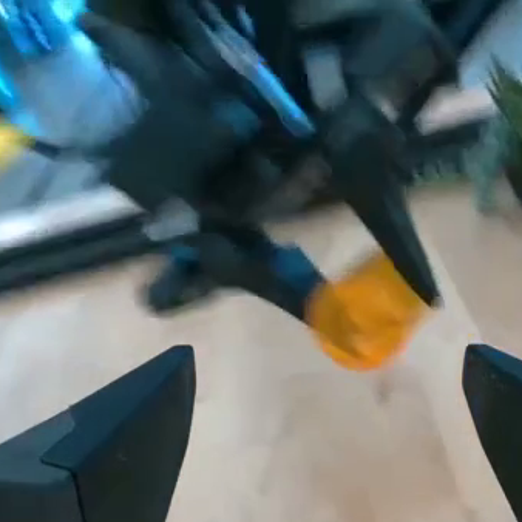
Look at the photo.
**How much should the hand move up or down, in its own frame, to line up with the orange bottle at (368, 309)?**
2.8 centimeters down.

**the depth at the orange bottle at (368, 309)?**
~21.2 centimeters.

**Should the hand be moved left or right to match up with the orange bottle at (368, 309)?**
Right.

